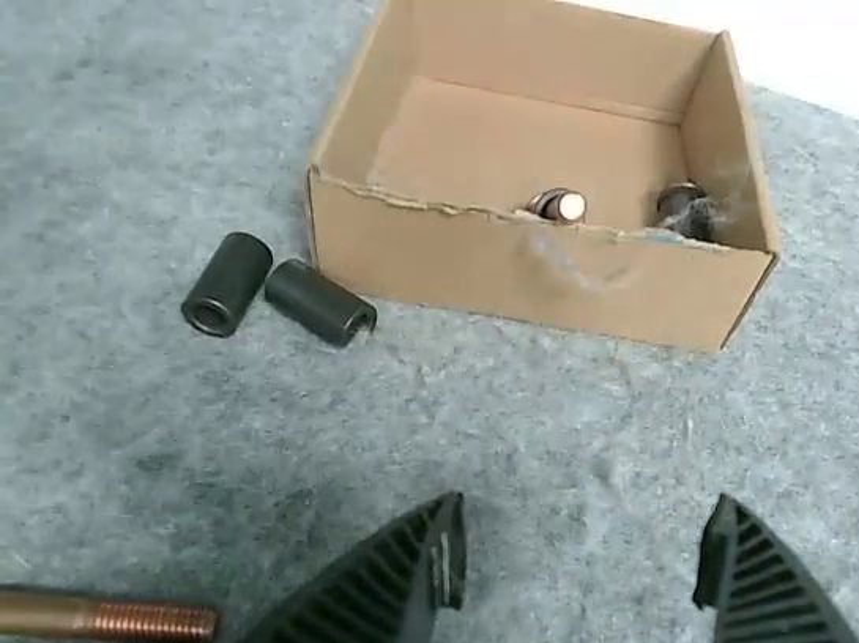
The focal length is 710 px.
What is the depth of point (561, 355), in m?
0.25
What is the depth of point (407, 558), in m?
0.10
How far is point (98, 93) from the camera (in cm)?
30.1
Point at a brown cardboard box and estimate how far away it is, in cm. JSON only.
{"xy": [475, 106], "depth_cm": 33.9}
